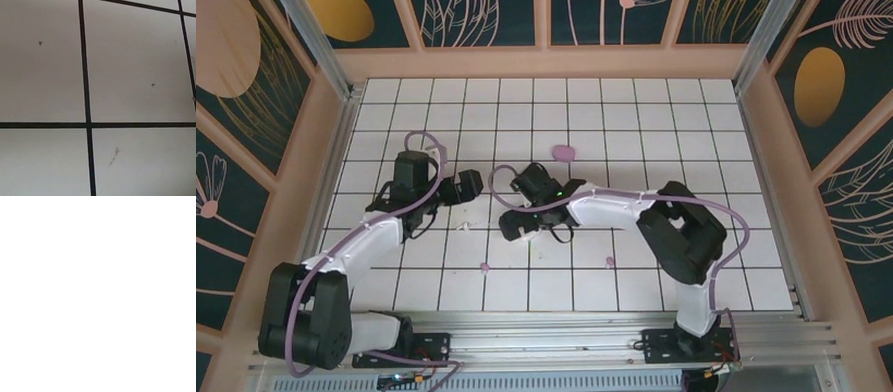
Query: Range to pixel <49, 86> (mm)?
Result: 213 mm
Query: Pixel <73, 190> is how far from the camera (mm)?
Result: 206 mm
Query: Is pixel <51, 46> more in the foreground than pixel <163, 38>?
Result: Yes
Query: the depth at pixel <29, 61> (mm)?
Result: 211 mm
